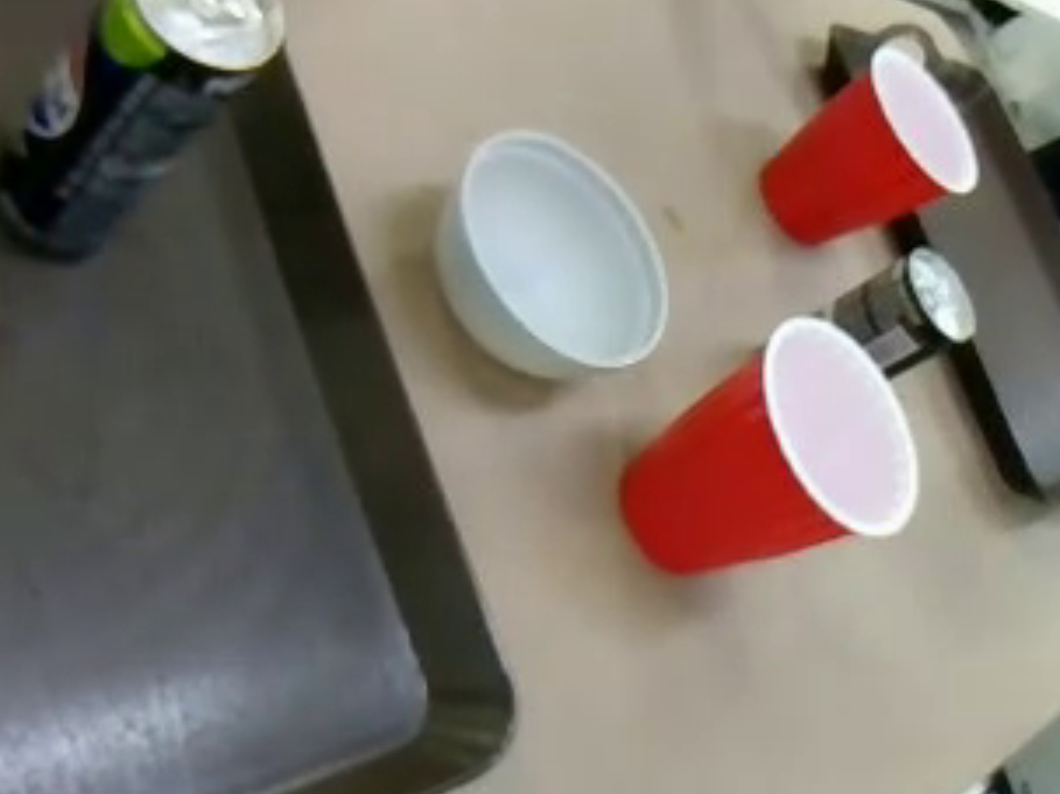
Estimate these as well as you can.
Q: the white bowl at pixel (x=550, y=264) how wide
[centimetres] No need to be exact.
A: I'd estimate 11 centimetres.
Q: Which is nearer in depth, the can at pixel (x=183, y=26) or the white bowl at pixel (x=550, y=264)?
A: The can sits closer.
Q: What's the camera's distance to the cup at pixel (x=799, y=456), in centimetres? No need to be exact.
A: Looks like 50 centimetres.
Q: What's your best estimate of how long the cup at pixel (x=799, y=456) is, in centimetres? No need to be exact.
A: About 13 centimetres.
